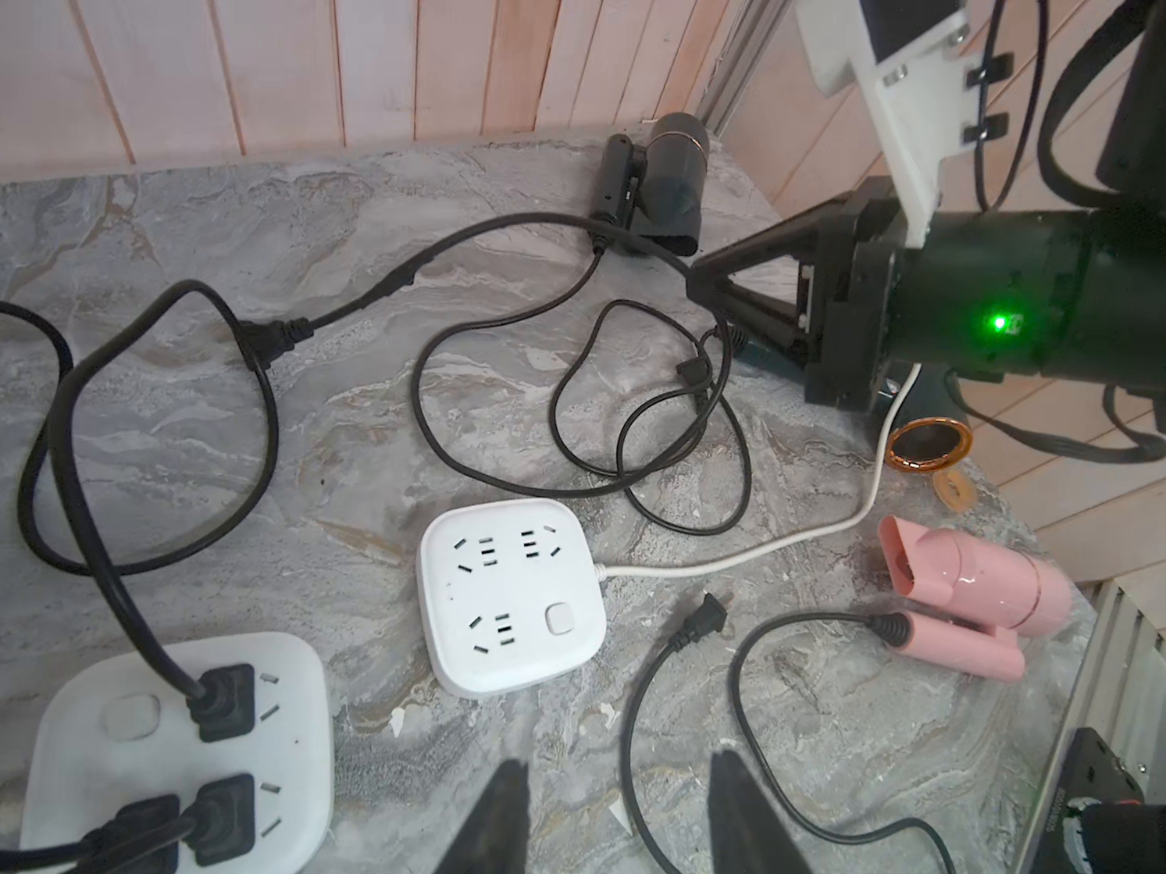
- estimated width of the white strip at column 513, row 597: 9.8 cm
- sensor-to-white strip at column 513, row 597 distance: 28.7 cm
